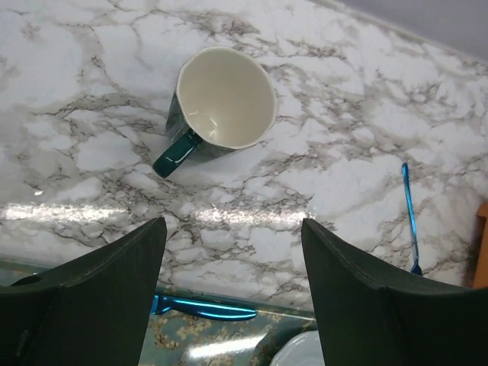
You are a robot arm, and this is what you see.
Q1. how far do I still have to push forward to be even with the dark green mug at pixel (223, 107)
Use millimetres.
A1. Approximately 151 millimetres.

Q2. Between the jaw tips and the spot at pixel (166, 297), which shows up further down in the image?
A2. In the image, the spot at pixel (166, 297) appears further down.

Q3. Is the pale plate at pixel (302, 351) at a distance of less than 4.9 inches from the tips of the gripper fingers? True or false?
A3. false

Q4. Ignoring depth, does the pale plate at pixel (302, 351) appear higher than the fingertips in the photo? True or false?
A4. False.

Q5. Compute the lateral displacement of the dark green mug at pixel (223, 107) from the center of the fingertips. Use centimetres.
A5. From here, 1.5 centimetres left.

